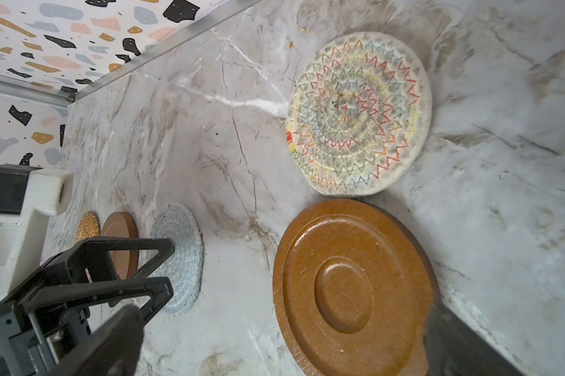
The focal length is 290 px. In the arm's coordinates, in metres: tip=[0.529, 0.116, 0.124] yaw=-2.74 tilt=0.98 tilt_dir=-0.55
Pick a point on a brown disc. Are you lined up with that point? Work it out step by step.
Brown disc: at (351, 275)
Where the gripper would land if lowered vertically: (389, 285)
Error right in the image ≈ -0.025 m
Error up in the image ≈ 0.003 m
Image right, in the arm's axes = (cos(yaw), sin(yaw)) = (cos(-2.74), sin(-2.74)) = (-0.920, -0.391)
Image up, in the arm's axes = (-sin(yaw), cos(yaw)) = (0.391, -0.920)
Move = error right × image right + error up × image up = -0.025 × (-0.920, -0.391) + 0.003 × (0.391, -0.920) = (0.024, 0.007) m
New position = tip + move = (0.529, 0.116) + (0.024, 0.007) = (0.553, 0.123) m
Length of the move = √(0.024² + 0.007²) = 0.025 m
Lined up (within 0.02 m)? 0.025 ≥ 0.02, so no
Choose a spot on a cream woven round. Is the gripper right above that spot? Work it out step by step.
Cream woven round: at (360, 106)
Where the gripper would land if lowered vertically: (389, 285)
Error right in the image ≈ -0.008 m
Error up in the image ≈ 0.103 m
Image right, in the arm's axes = (cos(yaw), sin(yaw)) = (cos(-2.74), sin(-2.74)) = (-0.920, -0.391)
Image up, in the arm's axes = (-sin(yaw), cos(yaw)) = (0.391, -0.920)
Move = error right × image right + error up × image up = -0.008 × (-0.920, -0.391) + 0.103 × (0.391, -0.920) = (0.048, -0.092) m
New position = tip + move = (0.529, 0.116) + (0.048, -0.092) = (0.577, 0.024) m
Length of the move = √(0.048² + (-0.092)²) = 0.104 m
Lined up (within 0.02 m)? 0.104 ≥ 0.02, so no
